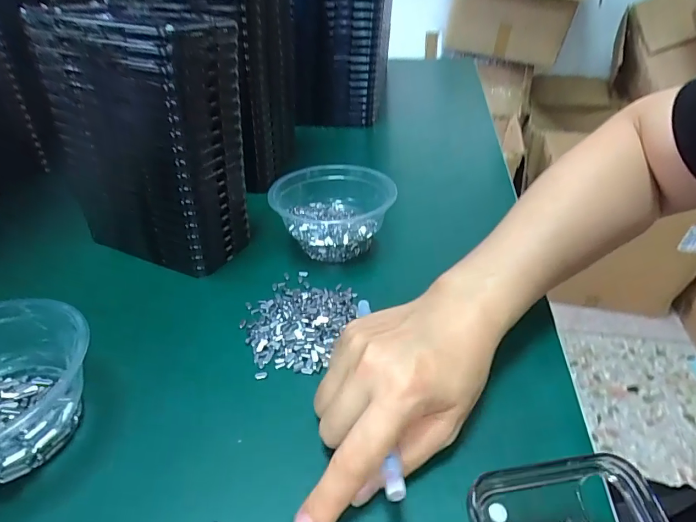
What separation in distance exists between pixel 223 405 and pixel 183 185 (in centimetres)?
16.5

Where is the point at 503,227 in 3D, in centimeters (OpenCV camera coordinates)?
(10.9, -2.4, 30.7)

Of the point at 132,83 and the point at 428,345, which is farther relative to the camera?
the point at 132,83

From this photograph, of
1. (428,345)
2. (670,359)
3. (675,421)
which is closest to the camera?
(428,345)

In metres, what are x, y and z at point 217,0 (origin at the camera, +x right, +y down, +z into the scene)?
(-0.118, -0.238, 0.399)

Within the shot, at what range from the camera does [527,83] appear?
1934 mm

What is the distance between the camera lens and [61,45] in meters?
0.321

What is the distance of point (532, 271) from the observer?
0.914 ft

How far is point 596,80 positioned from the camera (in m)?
2.416

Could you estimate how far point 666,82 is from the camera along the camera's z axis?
185.6 cm

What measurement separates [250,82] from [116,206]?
0.175 metres

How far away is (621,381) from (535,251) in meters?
1.209

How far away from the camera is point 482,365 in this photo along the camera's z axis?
0.245 m

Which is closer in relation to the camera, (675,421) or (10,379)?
(10,379)

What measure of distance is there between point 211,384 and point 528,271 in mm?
232

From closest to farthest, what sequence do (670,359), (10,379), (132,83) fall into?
(10,379), (132,83), (670,359)

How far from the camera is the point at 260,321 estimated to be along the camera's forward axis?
1.080 feet

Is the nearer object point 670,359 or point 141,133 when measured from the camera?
point 141,133

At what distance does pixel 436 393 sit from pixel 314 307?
5.32 inches

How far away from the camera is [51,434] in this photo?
0.242 m

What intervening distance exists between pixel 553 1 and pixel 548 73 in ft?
1.132

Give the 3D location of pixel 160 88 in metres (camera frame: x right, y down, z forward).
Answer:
(-0.125, -0.115, 0.293)

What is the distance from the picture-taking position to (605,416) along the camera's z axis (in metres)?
1.141
